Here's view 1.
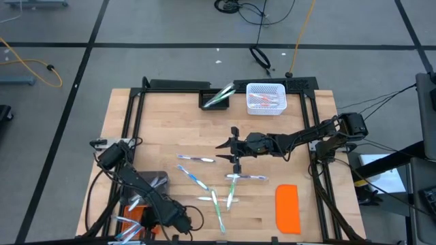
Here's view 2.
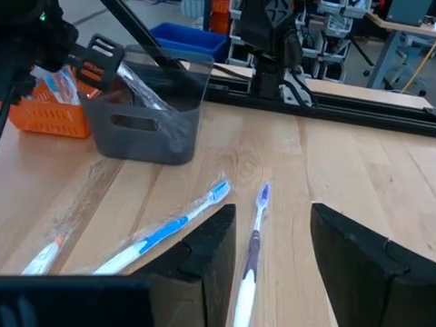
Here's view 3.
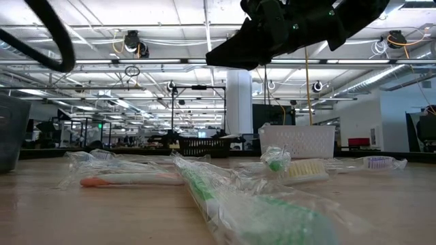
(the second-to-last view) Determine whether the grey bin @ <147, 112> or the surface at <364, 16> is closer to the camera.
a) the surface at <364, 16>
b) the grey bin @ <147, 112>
b)

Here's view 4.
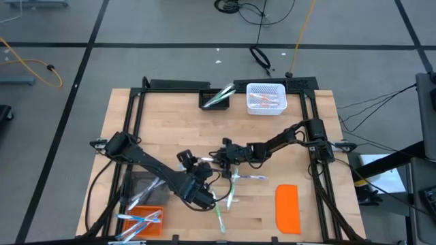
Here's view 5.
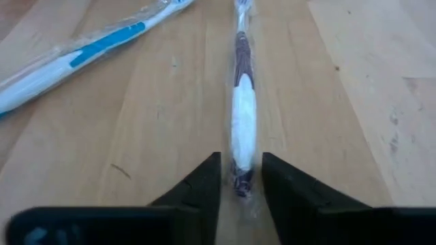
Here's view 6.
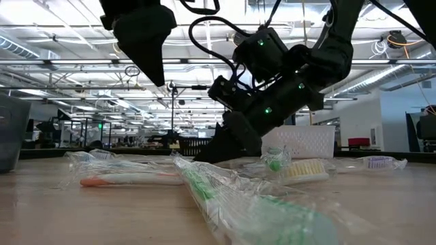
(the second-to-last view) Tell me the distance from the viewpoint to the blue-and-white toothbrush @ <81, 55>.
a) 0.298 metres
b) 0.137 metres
b)

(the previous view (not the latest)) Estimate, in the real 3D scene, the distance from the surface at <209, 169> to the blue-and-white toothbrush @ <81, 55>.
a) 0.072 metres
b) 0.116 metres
b)

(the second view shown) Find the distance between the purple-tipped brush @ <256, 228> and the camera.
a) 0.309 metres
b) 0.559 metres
a)

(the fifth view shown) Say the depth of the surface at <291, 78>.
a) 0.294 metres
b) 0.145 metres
b)

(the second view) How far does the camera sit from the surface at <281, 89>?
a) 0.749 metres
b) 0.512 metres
b)

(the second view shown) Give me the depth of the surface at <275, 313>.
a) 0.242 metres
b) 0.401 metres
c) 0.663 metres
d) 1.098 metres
a)

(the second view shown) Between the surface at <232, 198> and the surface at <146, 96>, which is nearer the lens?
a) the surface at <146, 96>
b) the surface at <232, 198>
b)

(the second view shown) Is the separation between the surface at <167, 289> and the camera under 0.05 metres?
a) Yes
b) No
a)

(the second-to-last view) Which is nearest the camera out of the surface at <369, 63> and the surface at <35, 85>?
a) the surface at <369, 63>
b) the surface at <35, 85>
b)

